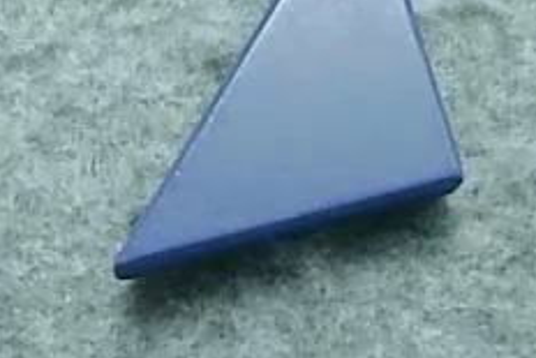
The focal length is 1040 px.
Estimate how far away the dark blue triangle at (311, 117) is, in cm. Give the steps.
Actual size ~ 3.2 cm
Opposite edges: (233, 69), (440, 196)
Size in pixels = sqrt((440 - 233)**2 + (196 - 69)**2) = 243 px
Depth = focal length * actual size / size in pixels = 1040 * 3.2 / 243 = 13.7 cm
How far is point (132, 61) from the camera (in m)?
0.148
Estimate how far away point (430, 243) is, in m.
0.142
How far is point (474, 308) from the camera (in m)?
0.140
